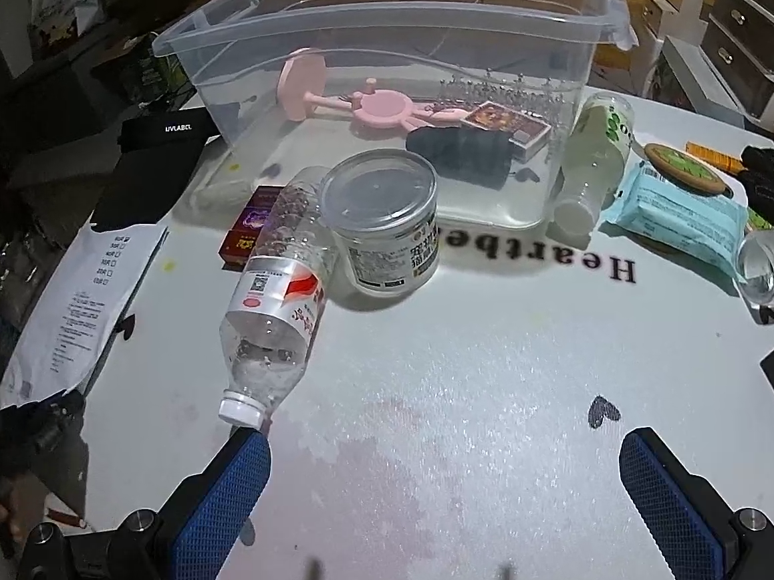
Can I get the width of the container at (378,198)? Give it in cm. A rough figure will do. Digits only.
7
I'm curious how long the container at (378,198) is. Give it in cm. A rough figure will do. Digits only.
11
